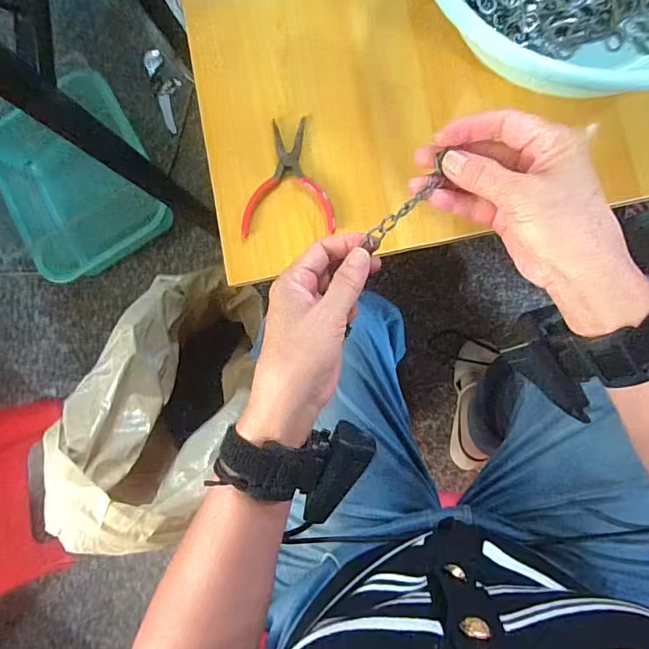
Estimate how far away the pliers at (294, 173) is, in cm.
42.6
